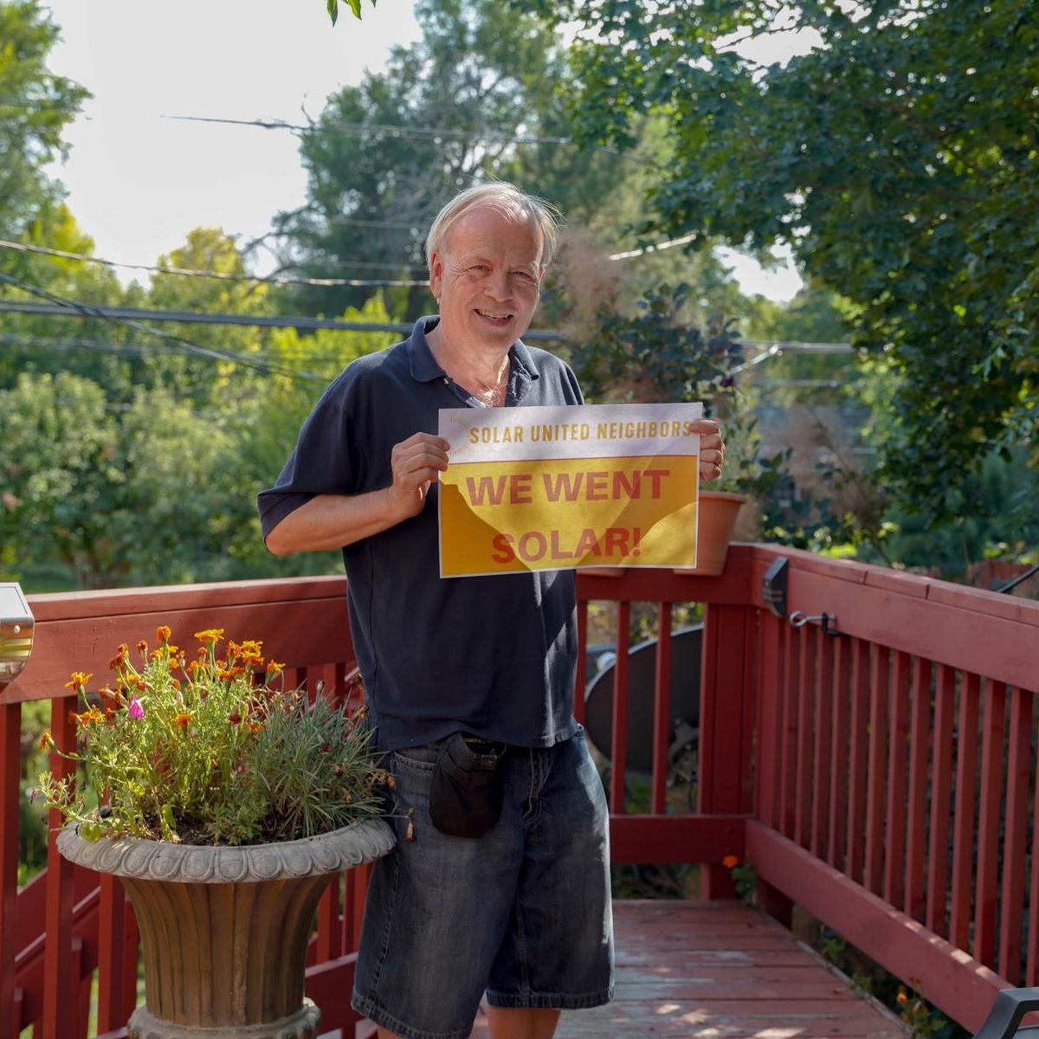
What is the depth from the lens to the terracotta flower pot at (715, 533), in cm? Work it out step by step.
Opposite edges: (724, 492), (698, 575)
Physical size across the view ≈ 24.1 cm
Apparent size = sqrt((724 - 698)^2 + (575 - 492)^2) = 87 px
Focal length ≈ 1360 px
Depth = focal length * physical size / apparent size = 1360 * 24.1 / 87 = 376.7 cm
